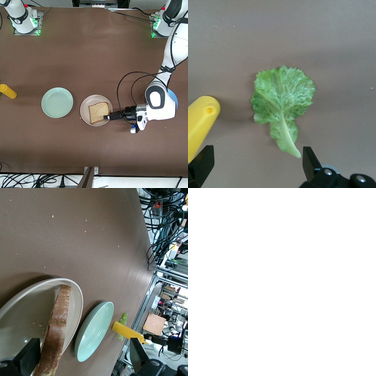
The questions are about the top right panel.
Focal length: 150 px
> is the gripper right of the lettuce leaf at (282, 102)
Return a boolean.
False
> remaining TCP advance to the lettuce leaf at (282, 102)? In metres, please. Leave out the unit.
0.108
